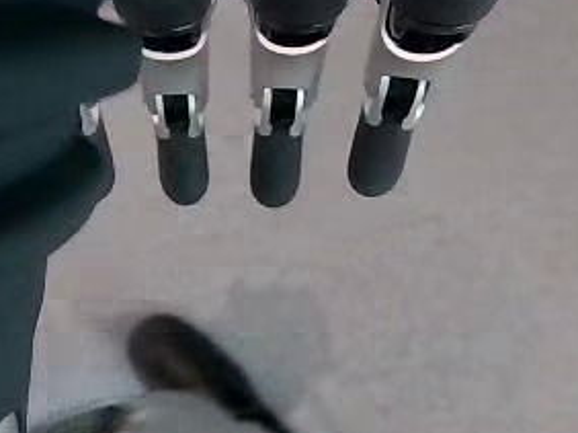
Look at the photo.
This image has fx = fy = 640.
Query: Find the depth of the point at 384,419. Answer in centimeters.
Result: Close to 53.6 centimeters.
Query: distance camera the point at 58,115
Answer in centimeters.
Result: I'd estimate 6.6 centimeters.
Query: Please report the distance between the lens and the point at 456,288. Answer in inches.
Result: Estimated at 22.1 inches.
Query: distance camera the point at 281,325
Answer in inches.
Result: Estimated at 21.7 inches.
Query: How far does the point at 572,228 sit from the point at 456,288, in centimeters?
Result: Roughly 10.5 centimeters.
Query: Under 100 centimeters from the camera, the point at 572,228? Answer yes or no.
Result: Yes.
